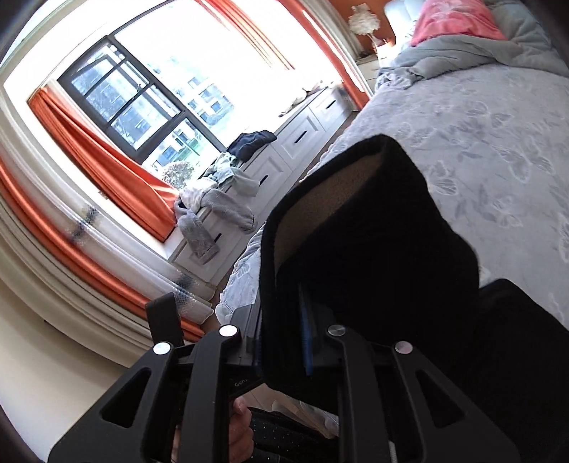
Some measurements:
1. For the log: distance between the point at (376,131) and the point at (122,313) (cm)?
approx. 143 cm
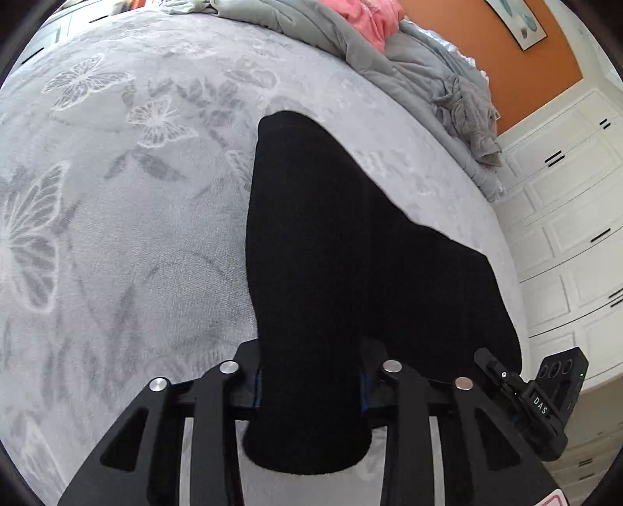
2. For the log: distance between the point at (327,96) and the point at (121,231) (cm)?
approx. 38 cm
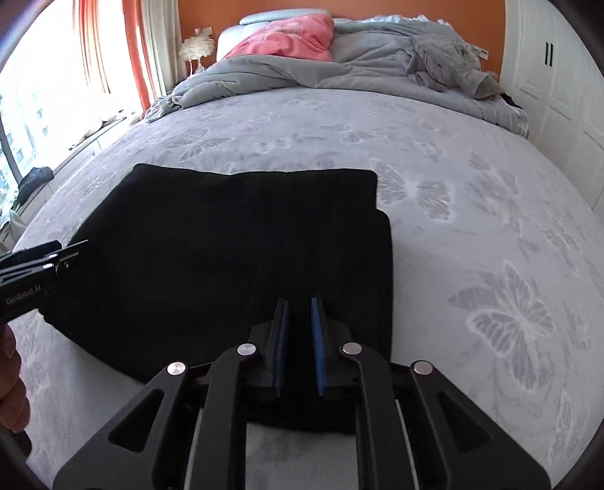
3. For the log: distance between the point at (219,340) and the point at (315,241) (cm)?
approx. 8 cm
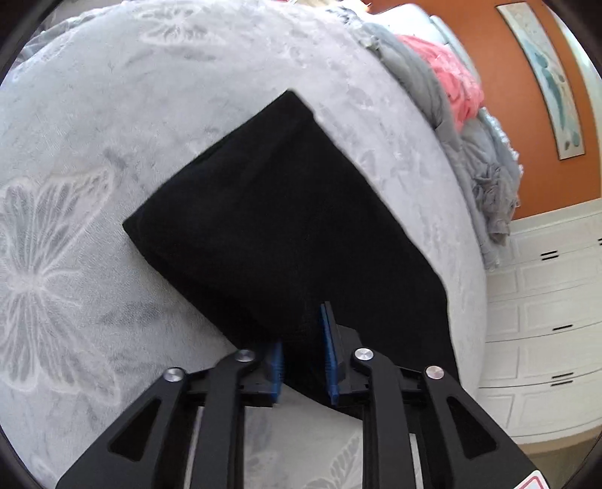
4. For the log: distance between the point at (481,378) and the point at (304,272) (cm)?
approx. 203 cm
